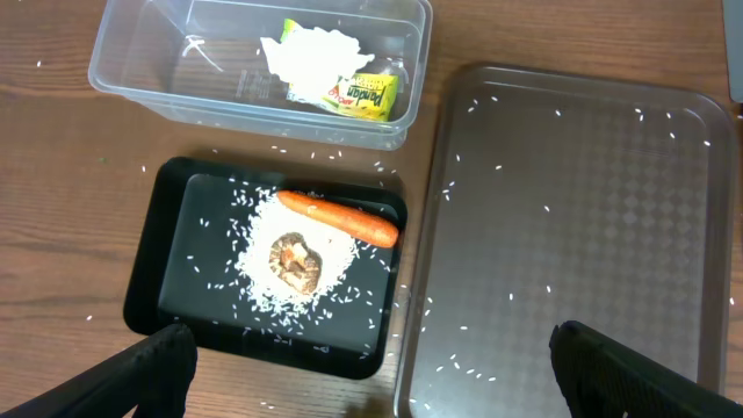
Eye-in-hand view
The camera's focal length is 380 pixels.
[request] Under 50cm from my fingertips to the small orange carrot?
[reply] Yep.
